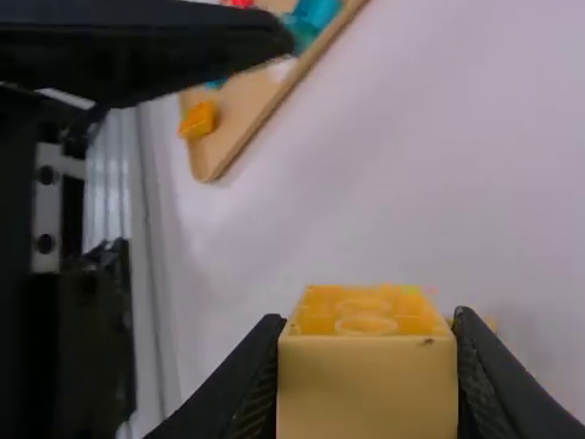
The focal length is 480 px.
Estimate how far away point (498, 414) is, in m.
0.061
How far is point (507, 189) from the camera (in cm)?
28.3
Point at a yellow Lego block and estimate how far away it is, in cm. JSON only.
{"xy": [368, 379], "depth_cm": 8.0}
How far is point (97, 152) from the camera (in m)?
0.716
